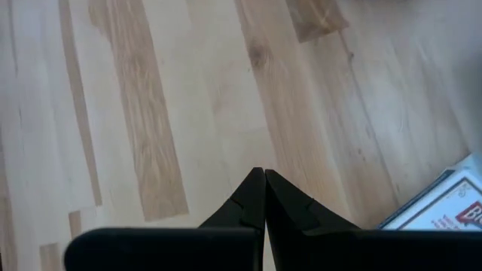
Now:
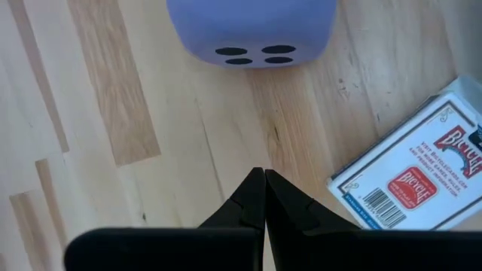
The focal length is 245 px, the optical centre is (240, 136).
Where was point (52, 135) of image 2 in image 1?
[88, 188]
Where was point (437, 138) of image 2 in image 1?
[458, 212]
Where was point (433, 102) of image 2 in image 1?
[450, 176]
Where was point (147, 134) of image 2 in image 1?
[177, 192]
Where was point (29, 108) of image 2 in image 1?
[71, 163]
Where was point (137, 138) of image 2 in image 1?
[167, 195]
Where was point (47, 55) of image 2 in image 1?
[94, 117]
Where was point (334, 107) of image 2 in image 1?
[355, 175]
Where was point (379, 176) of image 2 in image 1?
hidden
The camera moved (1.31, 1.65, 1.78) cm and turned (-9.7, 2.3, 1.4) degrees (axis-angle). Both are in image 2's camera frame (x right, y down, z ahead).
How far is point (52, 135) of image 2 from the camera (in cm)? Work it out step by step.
Same point in image 1: (88, 188)
Lens distortion: small
Corrected for the turn = (88, 188) rotated by (9.7, -2.3, -1.4) degrees = (79, 150)
Parallax in x = 79 - 52 = 27 px
Pixels from centre = 79 - 240 = -161 px
Depth = (focal length * move right - pixels from centre * move ahead) / parallax = (245 * 1.31 - (-161) * 1.78) / 27 = (320.95 - (-286.58)) / 27 = 607.53 / 27 = 22.5 cm
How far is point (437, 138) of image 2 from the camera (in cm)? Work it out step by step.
Same point in image 1: (458, 212)
Lens distortion: small
Corrected for the turn = (458, 212) rotated by (9.7, -2.3, -1.4) degrees = (435, 162)
Parallax in y = 162 - 138 = 24 px
Pixels from centre = 162 - 136 = 26 px
Depth = (focal length * move down - pixels from centre * move ahead) / parallax = (245 * 1.65 - 26 * 1.78) / 24 = (404.25 - 46.28) / 24 = 357.97 / 24 = 14.9 cm
